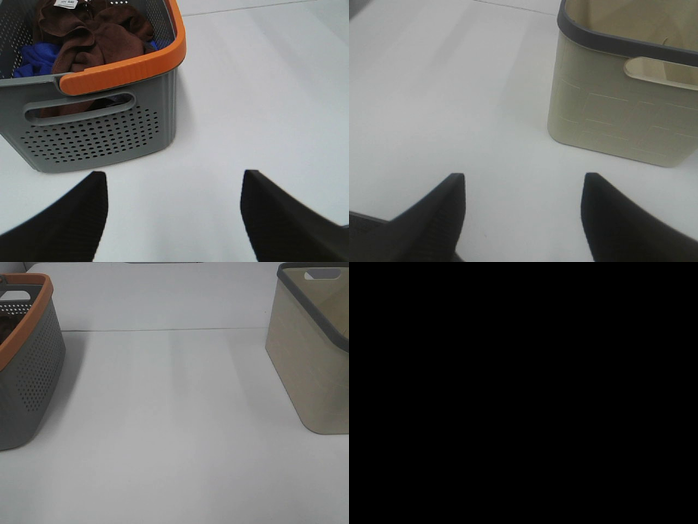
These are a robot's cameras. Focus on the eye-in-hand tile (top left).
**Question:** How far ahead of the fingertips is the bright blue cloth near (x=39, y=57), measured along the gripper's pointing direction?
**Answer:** 35.8 cm.

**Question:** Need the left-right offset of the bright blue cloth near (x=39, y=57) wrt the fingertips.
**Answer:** Left: 21.8 cm.

